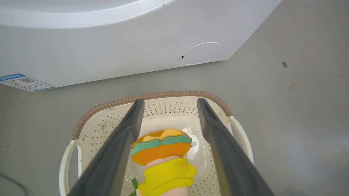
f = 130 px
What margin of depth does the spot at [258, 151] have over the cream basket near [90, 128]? ~11.3 centimeters
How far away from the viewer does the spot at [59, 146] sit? ~37.7 centimeters
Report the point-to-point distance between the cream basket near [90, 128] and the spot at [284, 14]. ~81.5 centimeters
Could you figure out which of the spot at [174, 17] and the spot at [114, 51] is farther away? The spot at [114, 51]
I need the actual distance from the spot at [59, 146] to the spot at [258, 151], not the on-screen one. ~58.1 centimeters
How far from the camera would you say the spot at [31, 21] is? ~18.2 centimeters
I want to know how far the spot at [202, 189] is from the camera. ~31.3 centimeters
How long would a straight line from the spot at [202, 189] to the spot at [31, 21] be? ~45.3 centimeters
